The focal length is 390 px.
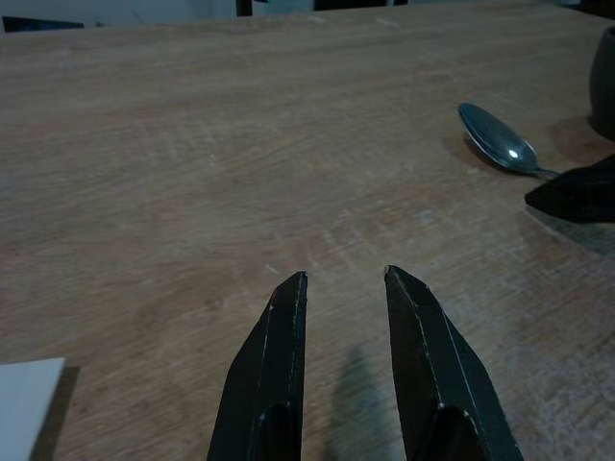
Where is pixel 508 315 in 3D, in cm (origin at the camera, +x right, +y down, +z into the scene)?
(8.2, 3.5, 16.1)

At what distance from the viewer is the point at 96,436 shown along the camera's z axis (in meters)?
0.118

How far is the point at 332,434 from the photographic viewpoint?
122 mm

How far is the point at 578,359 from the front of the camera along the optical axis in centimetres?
14.6

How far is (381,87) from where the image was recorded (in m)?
0.343

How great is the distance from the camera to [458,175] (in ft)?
0.789

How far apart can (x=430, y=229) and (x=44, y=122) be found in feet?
0.864

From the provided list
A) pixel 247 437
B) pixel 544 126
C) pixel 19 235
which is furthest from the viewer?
pixel 544 126

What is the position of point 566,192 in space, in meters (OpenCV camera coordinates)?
(0.134, -0.020, 0.203)

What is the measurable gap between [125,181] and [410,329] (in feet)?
0.626

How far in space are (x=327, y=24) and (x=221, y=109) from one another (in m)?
0.280

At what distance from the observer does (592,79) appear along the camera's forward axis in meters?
0.296

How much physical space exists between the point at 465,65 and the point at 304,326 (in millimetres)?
403

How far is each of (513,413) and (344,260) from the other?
0.285ft

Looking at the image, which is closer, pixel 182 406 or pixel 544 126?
pixel 182 406

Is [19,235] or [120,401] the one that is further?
[19,235]

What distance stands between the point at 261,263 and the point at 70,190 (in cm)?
11.9

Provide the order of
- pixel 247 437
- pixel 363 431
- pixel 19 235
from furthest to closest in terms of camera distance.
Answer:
pixel 19 235 → pixel 363 431 → pixel 247 437

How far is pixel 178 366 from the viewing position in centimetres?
13.7

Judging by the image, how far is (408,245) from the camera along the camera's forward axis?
0.190 metres

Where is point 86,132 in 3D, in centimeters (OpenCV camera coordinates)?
(-15.0, -6.6, 25.9)

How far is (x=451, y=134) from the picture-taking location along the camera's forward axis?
0.280 meters

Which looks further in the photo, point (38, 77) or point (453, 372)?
point (38, 77)
